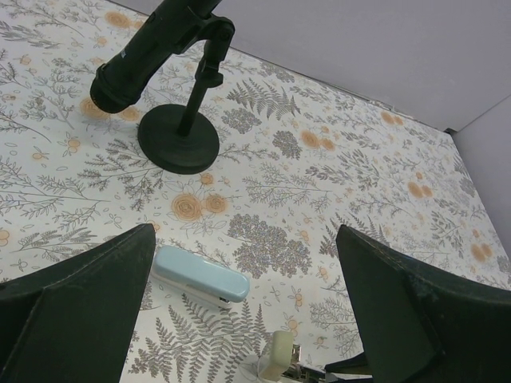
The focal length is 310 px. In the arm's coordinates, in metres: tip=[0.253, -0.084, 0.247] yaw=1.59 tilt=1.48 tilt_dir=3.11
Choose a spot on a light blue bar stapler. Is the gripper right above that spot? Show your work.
Light blue bar stapler: at (215, 283)
Going straight down, the gripper lands at: (148, 322)
Gap right in the picture ≈ 0.053 m
Gap up in the picture ≈ 0.034 m
Picture right, in the arm's axes = (cos(yaw), sin(yaw)) = (cos(1.59), sin(1.59)) = (-0.019, 1.000)
Picture up, in the arm's axes = (-sin(yaw), cos(yaw)) = (-1.000, -0.019)
Move = gap right × picture right + gap up × picture up = 0.053 × (-0.019, 1.000) + 0.034 × (-1.000, -0.019) = (-0.035, 0.052) m
New position = tip + move = (0.253, -0.084) + (-0.035, 0.052) = (0.218, -0.032) m
Distance to move = √((-0.035)² + 0.052²) = 0.063 m
Lined up (within 0.02 m)? 0.063 ≥ 0.02, so no
